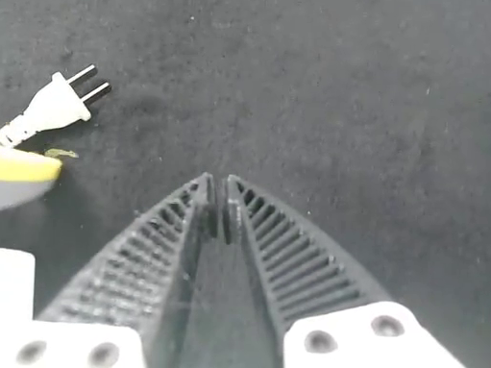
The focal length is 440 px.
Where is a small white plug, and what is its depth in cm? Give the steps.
Location: (55, 108)
Edges: (35, 94), (67, 125)
Apparent span = √((67 - 35)² + (125 - 94)²) = 45 px
Real span ≈ 2.1 cm
Distance from the camera = focal length · real span / apparent span = 440 · 2.1 / 45 = 20.5 cm
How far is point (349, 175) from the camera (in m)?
0.188
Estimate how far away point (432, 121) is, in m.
0.196
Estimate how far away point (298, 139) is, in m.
0.196
